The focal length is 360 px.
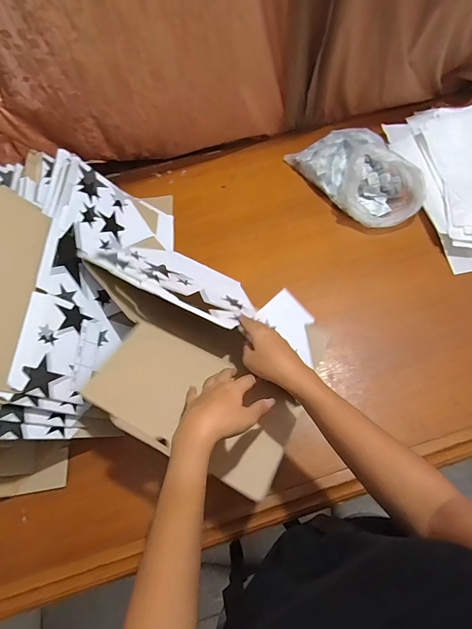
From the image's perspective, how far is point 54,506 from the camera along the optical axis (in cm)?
53.3

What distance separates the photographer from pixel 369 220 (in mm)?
709

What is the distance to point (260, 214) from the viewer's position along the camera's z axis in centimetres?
76.4

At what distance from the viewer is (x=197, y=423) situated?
1.124ft

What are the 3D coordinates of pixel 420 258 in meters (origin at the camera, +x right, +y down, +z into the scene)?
(0.356, -0.108, 0.694)

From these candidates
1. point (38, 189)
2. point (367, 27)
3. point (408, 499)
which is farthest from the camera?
point (367, 27)

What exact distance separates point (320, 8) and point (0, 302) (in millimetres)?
738

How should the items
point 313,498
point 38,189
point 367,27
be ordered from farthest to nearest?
point 367,27, point 38,189, point 313,498

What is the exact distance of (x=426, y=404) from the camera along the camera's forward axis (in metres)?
0.570

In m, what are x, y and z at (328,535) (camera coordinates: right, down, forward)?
(0.097, 0.233, 0.378)

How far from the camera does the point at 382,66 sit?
2.501ft

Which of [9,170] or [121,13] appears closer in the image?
[121,13]

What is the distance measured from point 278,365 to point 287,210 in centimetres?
45.1

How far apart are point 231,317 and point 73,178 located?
0.365 meters

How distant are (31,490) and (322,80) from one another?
93.4 cm

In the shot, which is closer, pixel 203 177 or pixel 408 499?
pixel 408 499

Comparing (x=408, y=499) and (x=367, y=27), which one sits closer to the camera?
(x=408, y=499)

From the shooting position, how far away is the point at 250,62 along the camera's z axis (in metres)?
0.680

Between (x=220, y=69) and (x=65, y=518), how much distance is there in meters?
0.789

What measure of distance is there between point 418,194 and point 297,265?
27.6 cm

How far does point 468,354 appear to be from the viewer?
629 mm

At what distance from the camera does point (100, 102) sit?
2.210 ft

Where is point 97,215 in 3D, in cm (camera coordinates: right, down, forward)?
(-24.4, -17.4, 63.2)
